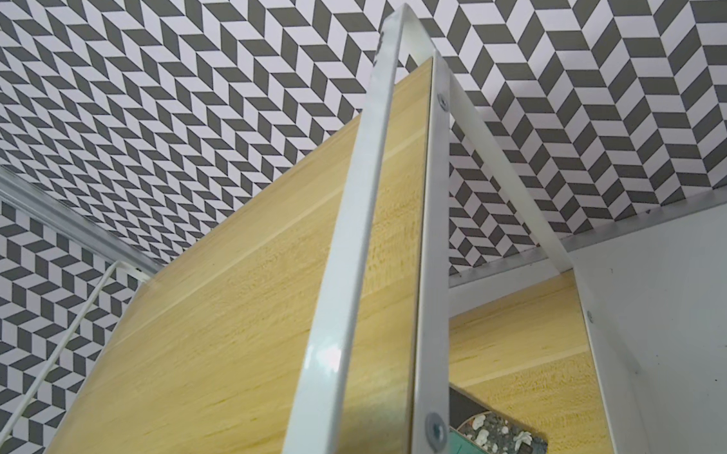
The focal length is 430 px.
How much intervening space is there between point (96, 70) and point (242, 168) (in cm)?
18.3

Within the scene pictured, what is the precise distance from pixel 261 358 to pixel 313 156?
0.377ft

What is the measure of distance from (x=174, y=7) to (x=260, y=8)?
88 millimetres

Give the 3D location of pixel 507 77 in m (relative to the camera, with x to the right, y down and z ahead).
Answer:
(0.135, -0.128, 0.396)

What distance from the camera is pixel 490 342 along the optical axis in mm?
291

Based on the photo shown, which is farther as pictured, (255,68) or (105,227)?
(105,227)

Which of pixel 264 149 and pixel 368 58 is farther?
pixel 264 149

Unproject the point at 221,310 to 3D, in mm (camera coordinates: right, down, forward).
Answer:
(-69, 39, 214)

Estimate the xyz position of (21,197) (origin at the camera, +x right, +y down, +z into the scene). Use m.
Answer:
(-0.529, -0.041, 0.699)

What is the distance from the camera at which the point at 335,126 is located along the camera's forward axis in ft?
1.574

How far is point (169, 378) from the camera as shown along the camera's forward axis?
0.217m

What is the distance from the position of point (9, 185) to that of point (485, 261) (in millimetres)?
724

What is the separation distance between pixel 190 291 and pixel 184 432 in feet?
0.316

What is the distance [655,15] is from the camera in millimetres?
330

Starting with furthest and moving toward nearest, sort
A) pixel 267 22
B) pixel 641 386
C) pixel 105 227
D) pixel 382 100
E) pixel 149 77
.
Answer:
pixel 105 227
pixel 149 77
pixel 267 22
pixel 641 386
pixel 382 100

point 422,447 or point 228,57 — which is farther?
point 228,57

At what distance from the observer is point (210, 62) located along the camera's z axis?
0.459 m

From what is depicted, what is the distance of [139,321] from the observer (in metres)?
0.309

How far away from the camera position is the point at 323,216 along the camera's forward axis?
194 millimetres

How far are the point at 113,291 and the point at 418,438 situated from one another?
819mm

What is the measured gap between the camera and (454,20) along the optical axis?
37.0cm

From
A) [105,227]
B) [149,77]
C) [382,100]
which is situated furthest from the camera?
[105,227]

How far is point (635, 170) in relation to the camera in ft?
1.416
